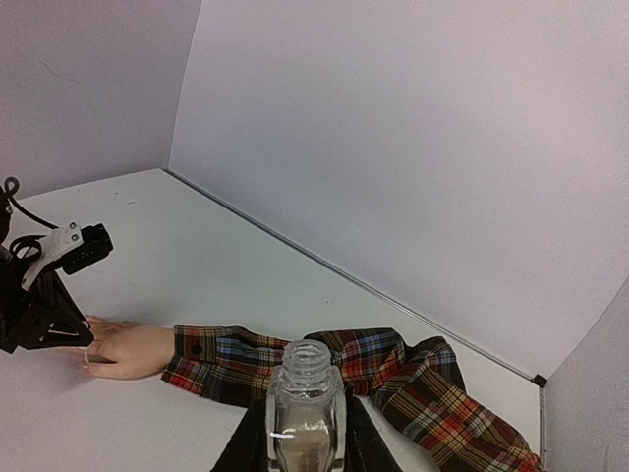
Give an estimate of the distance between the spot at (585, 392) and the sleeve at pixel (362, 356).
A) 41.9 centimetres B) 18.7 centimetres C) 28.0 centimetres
A)
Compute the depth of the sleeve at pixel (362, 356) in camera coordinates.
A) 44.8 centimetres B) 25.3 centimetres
A)
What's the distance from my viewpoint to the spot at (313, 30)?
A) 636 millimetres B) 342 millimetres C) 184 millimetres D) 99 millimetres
A)
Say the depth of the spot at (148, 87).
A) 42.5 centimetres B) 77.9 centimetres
B)
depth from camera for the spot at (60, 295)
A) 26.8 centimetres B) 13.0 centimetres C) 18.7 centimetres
A)
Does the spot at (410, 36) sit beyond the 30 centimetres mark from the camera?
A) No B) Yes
B)
